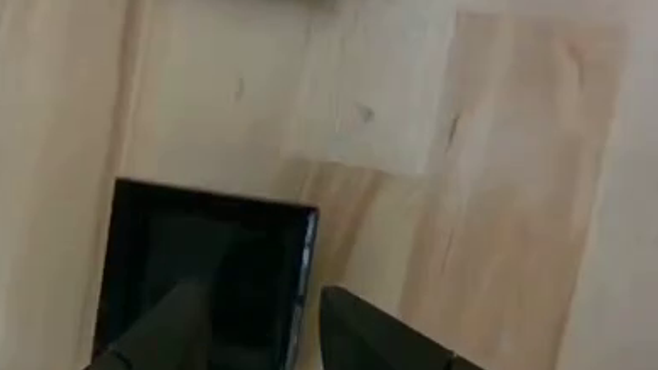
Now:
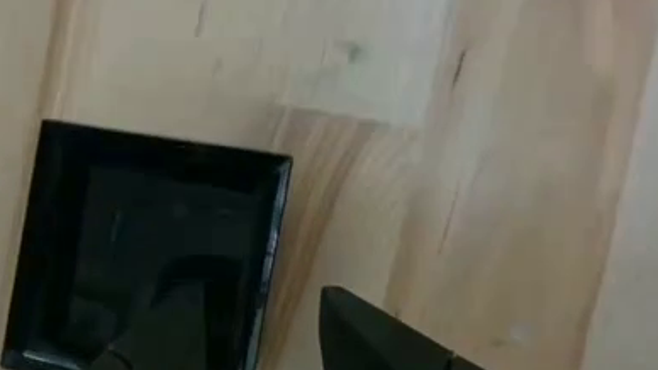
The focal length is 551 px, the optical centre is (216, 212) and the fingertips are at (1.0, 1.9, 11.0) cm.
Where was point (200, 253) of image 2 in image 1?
[246, 285]
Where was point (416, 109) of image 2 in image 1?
[418, 162]
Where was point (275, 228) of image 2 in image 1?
[305, 265]
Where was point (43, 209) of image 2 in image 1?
[117, 251]
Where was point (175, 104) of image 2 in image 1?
[221, 160]
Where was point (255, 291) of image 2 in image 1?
[291, 313]
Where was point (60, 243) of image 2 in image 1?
[132, 279]
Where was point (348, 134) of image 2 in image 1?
[364, 183]
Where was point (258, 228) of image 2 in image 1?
[291, 266]
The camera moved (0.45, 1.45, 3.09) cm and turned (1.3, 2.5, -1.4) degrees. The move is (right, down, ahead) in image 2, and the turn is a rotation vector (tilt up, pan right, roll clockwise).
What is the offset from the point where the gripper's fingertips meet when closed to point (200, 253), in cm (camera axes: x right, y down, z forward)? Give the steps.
Match in image 1: (246, 285)
Lens distortion: small
With the camera's turn undone = (246, 285) rotated by (-1.3, -2.5, 1.4) degrees = (220, 298)
Disparity in y = 298 - 253 = 45 px
Pixels from centre = 298 - 212 = 86 px
Depth = (focal length * move down - pixels from centre * move ahead) / disparity = (551 * 1.45 - 86 * 3.09) / 45 = (798.95 - 265.74) / 45 = 533.21 / 45 = 11.8 cm
Right of the camera = (x - centre x) * depth / focal length = (200 - 216) * 11.8 / 551 = -0.3 cm
Down from the camera = (y - centre y) * depth / focal length = (253 - 212) * 11.8 / 551 = 0.9 cm
Offset = (right, down, depth) - fingertips = (-0.3, 0.9, 11.8) - (1.0, 1.9, 11.0) = (-1.3, -1.0, 0.8) cm
Between the fingers? maybe
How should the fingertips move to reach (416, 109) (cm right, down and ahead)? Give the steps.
Match in image 1: (418, 162)
Lens distortion: small
With the camera's turn undone = (418, 162) rotated by (-1.3, -2.5, 1.4) degrees = (392, 180)
Disparity in y = 180 - 109 = 71 px
Pixels from centre = 180 - 212 = -32 px
Depth = (focal length * move down - pixels from centre * move ahead) / disparity = (551 * 1.45 - (-32) * 3.09) / 71 = (798.95 - (-98.88)) / 71 = 897.83 / 71 = 12.6 cm
Right of the camera = (x - centre x) * depth / focal length = (416 - 216) * 12.6 / 551 = 4.6 cm
Down from the camera = (y - centre y) * depth / focal length = (109 - 212) * 12.6 / 551 = -2.4 cm
Offset = (right, down, depth) - fingertips = (4.6, -2.4, 12.6) - (1.0, 1.9, 11.0) = (3.6, -4.3, 1.6) cm
Between the fingers? no
